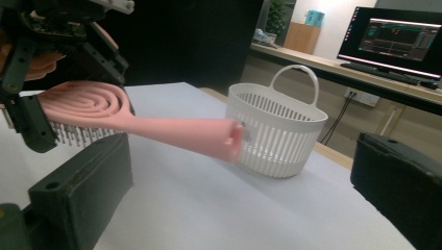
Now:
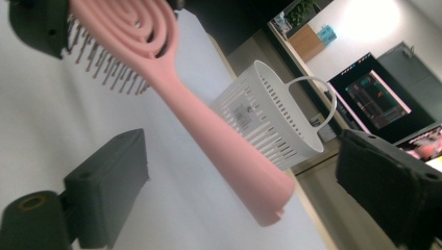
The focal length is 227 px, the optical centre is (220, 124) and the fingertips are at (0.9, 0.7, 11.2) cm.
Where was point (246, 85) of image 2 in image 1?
[232, 108]
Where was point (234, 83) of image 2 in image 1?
[227, 109]
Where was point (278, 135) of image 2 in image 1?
[276, 129]
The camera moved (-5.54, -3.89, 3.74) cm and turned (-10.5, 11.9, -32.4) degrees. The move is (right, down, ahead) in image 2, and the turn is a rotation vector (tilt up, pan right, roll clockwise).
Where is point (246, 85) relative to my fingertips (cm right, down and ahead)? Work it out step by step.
Same point in image 1: (232, 108)
Lens distortion: small
Without the rotation = (232, 108) rotated by (10.5, -11.9, 32.4) degrees = (205, 63)
Disparity in x = 205 - 246 = -41 px
Pixels from centre = 205 - 220 = -15 px
Depth = (focal length · move right - pixels from centre · move ahead) / disparity = (227 · (-5.54) - (-15) · 3.74) / (-41) = (-1257.58 - (-56.1)) / (-41) = -1201.48 / (-41) = 29.3 cm
Right of the camera = (x - centre x) · depth / focal length = (246 - 220) · 29.3 / 227 = 3.4 cm
Down from the camera = (y - centre y) · depth / focal length = (85 - 124) · 29.3 / 227 = -5.0 cm
Offset = (right, down, depth) - fingertips = (3.4, -5.0, 29.3) - (0.9, 0.7, 11.2) = (2.5, -5.7, 18.1) cm
Between the fingers? no
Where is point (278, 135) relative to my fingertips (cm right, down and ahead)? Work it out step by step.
Same point in image 1: (276, 129)
Lens distortion: small
Without the rotation = (276, 129) rotated by (10.5, -11.9, 32.4) degrees = (230, 105)
Disparity in x = 230 - 278 = -48 px
Pixels from centre = 230 - 220 = 10 px
Depth = (focal length · move right - pixels from centre · move ahead) / disparity = (227 · (-5.54) - 10 · 3.74) / (-48) = (-1257.58 - 37.4) / (-48) = -1294.98 / (-48) = 27.0 cm
Right of the camera = (x - centre x) · depth / focal length = (278 - 220) · 27.0 / 227 = 6.9 cm
Down from the camera = (y - centre y) · depth / focal length = (135 - 124) · 27.0 / 227 = 1.3 cm
Offset = (right, down, depth) - fingertips = (6.9, 1.3, 27.0) - (0.9, 0.7, 11.2) = (6.0, 0.6, 15.8) cm
Between the fingers? no
